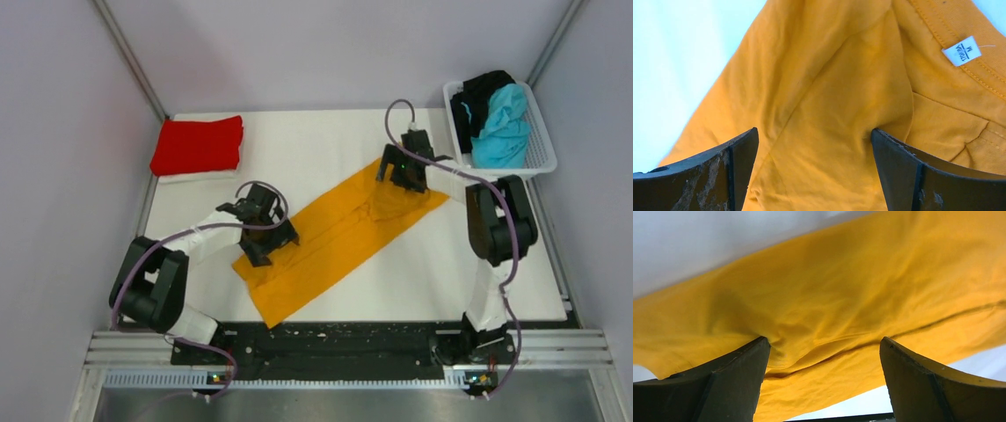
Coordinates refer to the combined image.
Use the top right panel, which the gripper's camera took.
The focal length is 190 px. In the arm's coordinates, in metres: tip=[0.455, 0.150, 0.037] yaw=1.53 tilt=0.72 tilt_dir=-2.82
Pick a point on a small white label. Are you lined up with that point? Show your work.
Small white label: at (960, 50)
Spot straight below the gripper: (816, 131)
Offset right in the image ≈ 0.094 m
Offset up in the image ≈ 0.062 m
Image right, in the arm's axes = (cos(yaw), sin(yaw)) = (cos(1.53), sin(1.53)) = (0.041, 0.999)
Image up, in the arm's axes = (-sin(yaw), cos(yaw)) = (-0.999, 0.041)
Move = offset right · image right + offset up · image up = 0.094 · (0.041, 0.999) + 0.062 · (-0.999, 0.041) = (-0.058, 0.096) m
Goal = tip + move = (0.455, 0.150) + (-0.058, 0.096) = (0.397, 0.246) m
Length of the move = √((-0.058)² + 0.096²) = 0.112 m
Lined up (within 0.02 m)? 0.112 ≥ 0.02, so no
